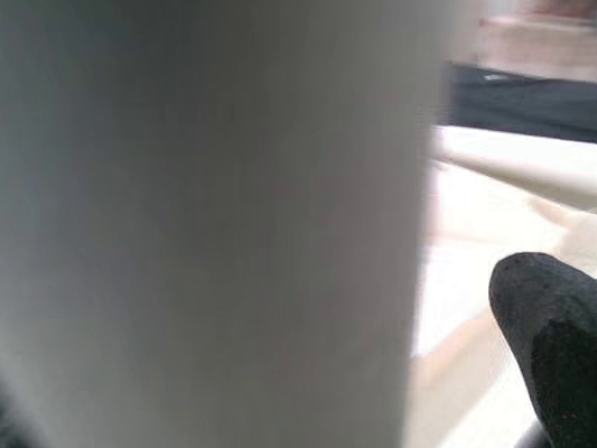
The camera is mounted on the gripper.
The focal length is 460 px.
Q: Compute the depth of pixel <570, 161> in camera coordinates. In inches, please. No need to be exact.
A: It's 11 inches away.
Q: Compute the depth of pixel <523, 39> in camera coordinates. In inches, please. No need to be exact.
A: It's 35 inches away.
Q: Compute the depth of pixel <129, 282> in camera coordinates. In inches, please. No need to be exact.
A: It's 2 inches away.
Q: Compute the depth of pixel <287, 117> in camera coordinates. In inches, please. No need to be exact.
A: It's 3 inches away.
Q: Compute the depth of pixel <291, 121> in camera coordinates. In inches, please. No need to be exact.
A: It's 3 inches away.
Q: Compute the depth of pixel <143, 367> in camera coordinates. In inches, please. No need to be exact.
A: It's 2 inches away.
